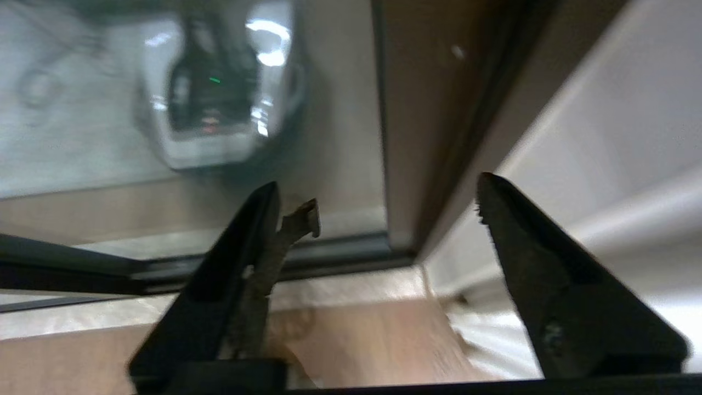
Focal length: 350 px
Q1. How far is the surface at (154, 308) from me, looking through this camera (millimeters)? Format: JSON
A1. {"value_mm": 1403}

